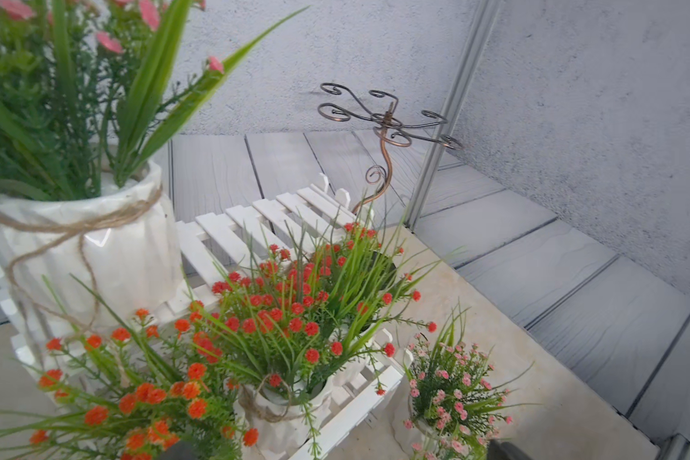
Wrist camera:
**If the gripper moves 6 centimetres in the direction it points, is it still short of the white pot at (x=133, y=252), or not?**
yes

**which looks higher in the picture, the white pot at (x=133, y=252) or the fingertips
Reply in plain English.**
The white pot at (x=133, y=252) is higher in the picture.

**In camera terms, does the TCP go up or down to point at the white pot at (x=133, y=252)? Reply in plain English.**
Shift up, then it points at the white pot at (x=133, y=252).

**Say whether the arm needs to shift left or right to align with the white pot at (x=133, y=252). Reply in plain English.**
Left, as far as I can tell.

